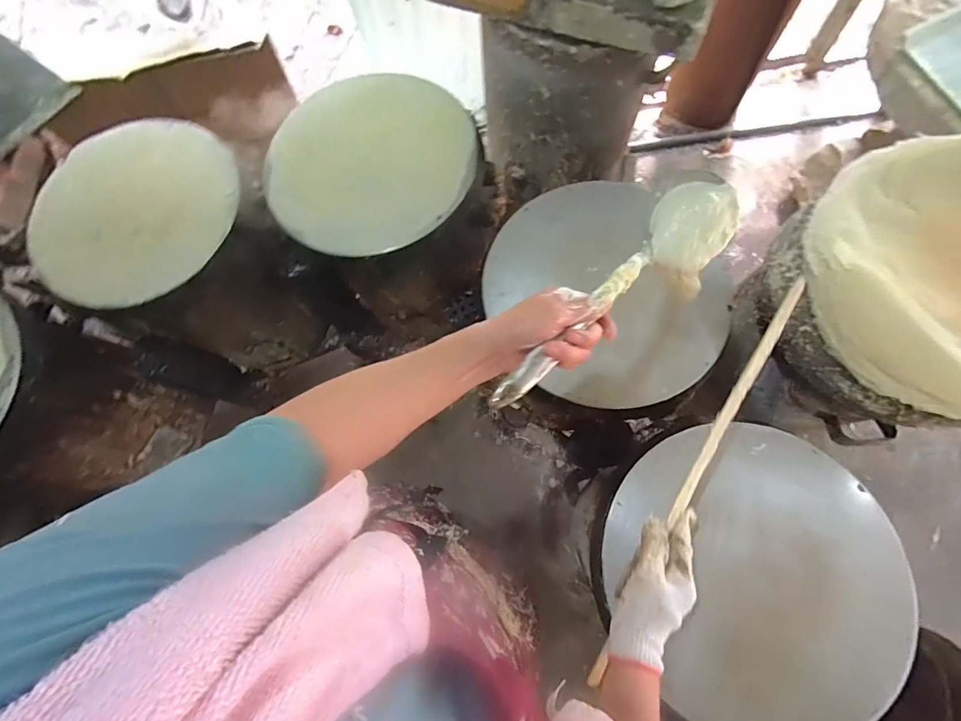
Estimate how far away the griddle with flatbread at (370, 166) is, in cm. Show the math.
Opposite edges: (263, 164), (478, 164)
Physical size ≈ 38.8 cm
Apparent size = 478 - 263 = 215 px
Focal length ≈ 440 px
Distance from the camera = focal length · physical size / apparent size = 440 · 38.8 / 215 = 79.4 cm
